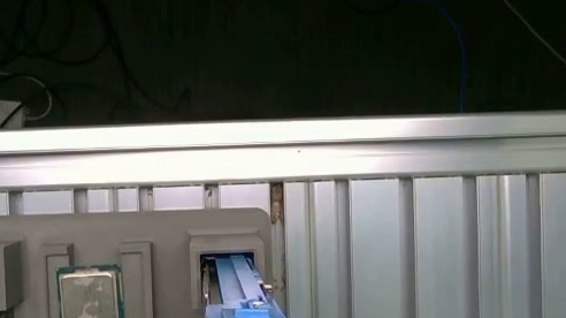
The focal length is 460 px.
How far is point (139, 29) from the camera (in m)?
1.099
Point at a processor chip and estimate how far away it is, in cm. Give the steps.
Position in the image: (91, 298)
Edges: (60, 300), (121, 296)
Apparent size = sqrt((121 - 60)^2 + (300 - 296)^2) = 61 px
Physical size: about 3.5 cm
Depth = focal length * physical size / apparent size = 460 * 3.5 / 61 = 26.4 cm
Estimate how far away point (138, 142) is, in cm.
27.7
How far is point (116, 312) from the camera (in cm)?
25.9
